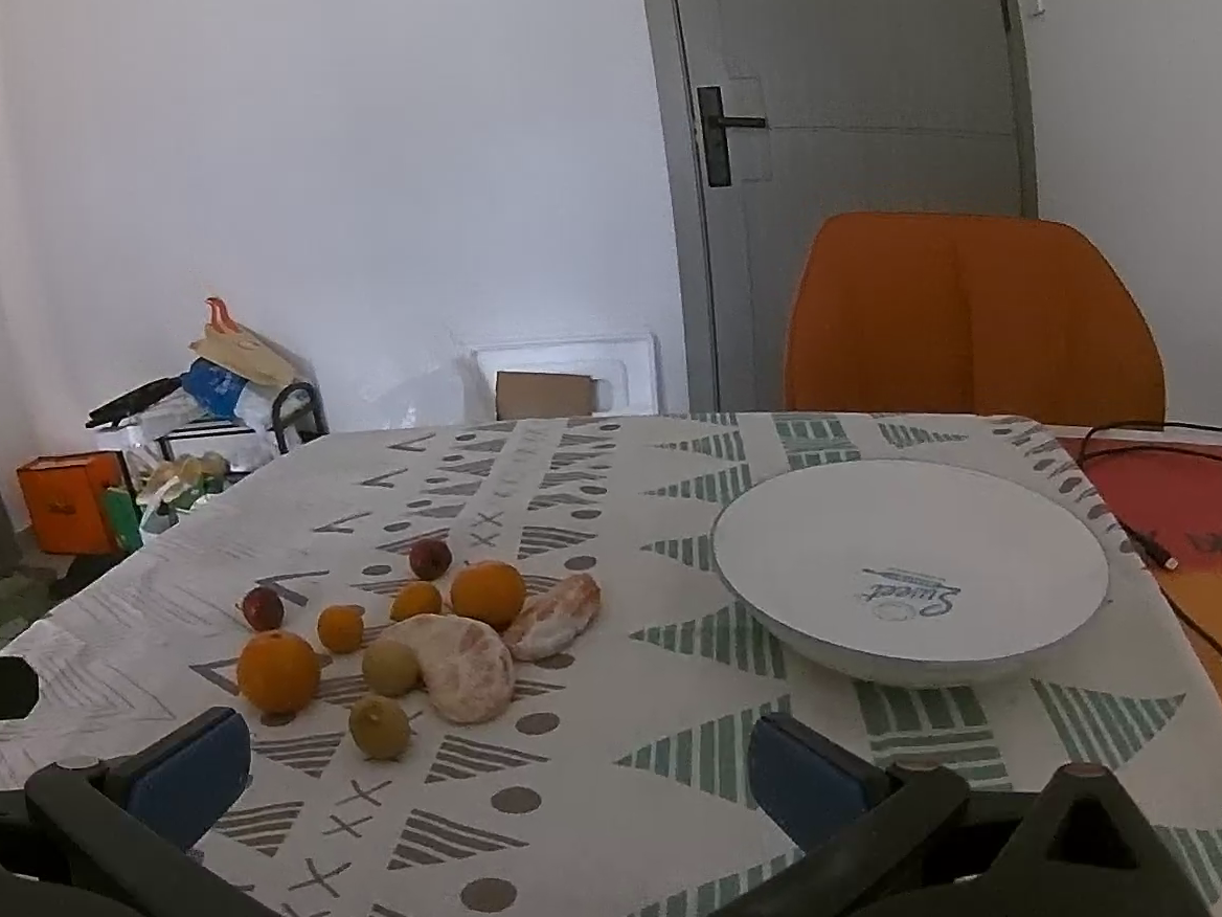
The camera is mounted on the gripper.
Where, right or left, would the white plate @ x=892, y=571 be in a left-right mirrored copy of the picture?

left

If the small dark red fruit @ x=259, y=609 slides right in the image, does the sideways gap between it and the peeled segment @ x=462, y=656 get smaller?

yes

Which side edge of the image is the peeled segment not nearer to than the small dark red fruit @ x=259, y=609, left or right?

left

